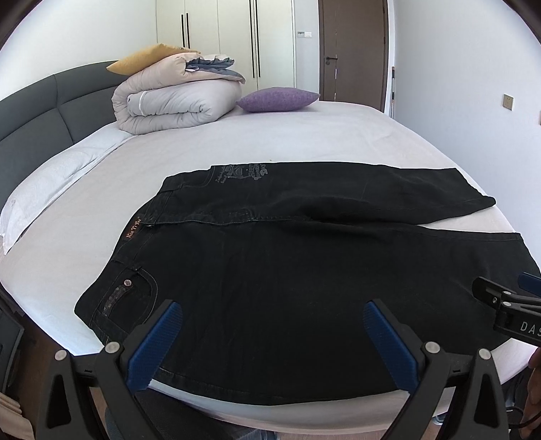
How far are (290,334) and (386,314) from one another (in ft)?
0.415

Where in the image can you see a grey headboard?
[32,109]

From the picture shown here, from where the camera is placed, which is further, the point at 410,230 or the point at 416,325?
the point at 410,230

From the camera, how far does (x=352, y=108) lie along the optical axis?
122.5cm

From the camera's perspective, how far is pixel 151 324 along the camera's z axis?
3.22 inches

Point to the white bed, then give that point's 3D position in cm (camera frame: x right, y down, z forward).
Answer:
[306,138], at (11.7, -26.6, 68.1)

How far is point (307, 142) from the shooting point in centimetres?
64.5

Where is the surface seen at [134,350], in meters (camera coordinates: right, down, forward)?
(-0.054, 0.050, 0.063)

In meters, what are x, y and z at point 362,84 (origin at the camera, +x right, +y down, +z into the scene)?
(1.293, -1.965, 2.559)

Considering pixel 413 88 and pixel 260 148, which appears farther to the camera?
pixel 413 88

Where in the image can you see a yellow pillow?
[142,57]

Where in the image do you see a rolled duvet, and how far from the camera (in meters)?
[175, 98], 0.886 meters

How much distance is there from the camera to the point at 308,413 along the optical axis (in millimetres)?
134

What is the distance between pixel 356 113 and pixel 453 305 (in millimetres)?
1146

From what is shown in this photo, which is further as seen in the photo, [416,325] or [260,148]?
[260,148]

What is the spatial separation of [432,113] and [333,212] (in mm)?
2330

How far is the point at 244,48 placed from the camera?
1.973 meters

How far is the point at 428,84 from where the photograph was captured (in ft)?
5.171

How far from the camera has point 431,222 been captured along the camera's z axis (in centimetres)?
30.6

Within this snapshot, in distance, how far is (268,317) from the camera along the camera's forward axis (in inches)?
8.11

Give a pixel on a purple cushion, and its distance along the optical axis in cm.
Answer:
(277, 98), 102.3 cm

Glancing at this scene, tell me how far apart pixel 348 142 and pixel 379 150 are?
4.13 inches
